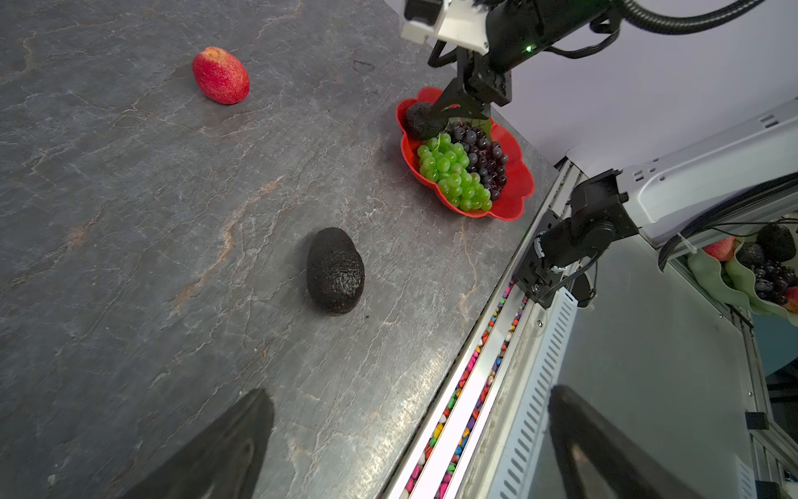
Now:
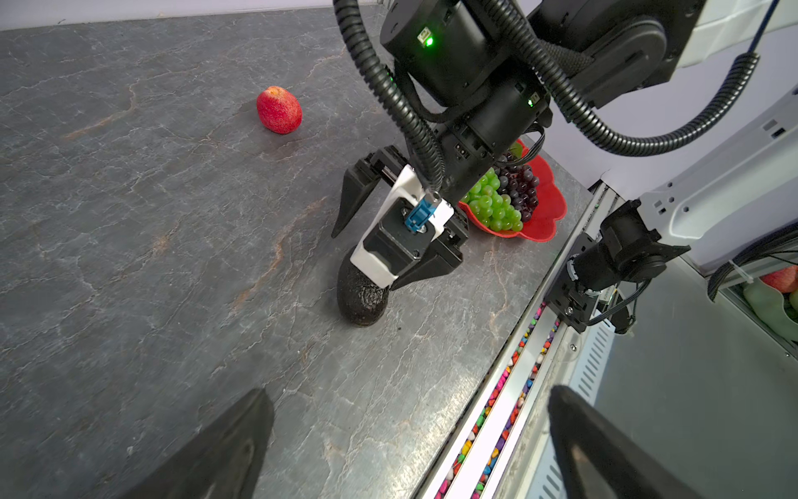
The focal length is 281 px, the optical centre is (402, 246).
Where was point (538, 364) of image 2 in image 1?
[506, 342]
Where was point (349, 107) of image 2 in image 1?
[306, 75]
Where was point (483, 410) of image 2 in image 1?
[454, 392]
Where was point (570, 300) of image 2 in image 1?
[537, 278]
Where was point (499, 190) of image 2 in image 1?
[468, 168]
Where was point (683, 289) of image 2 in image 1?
[638, 261]
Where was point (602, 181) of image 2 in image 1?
[567, 158]
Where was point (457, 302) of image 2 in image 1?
[427, 285]
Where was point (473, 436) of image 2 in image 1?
[444, 418]
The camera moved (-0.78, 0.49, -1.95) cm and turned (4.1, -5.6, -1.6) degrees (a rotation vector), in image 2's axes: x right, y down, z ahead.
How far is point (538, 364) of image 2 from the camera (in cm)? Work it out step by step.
Same point in image 1: (506, 342)
Lens distortion: small
With the camera's turn undone = (506, 342) rotated by (-4.1, 5.6, 1.6) degrees = (539, 373)
Disparity in y = 373 − 364 = 9 px, too small to triangulate
Estimated depth ≈ 37.8 cm
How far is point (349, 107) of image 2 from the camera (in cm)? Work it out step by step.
Same point in image 1: (306, 75)
Lens distortion: small, but non-square pixels can throw off triangulation
Estimated depth ≈ 49.2 cm
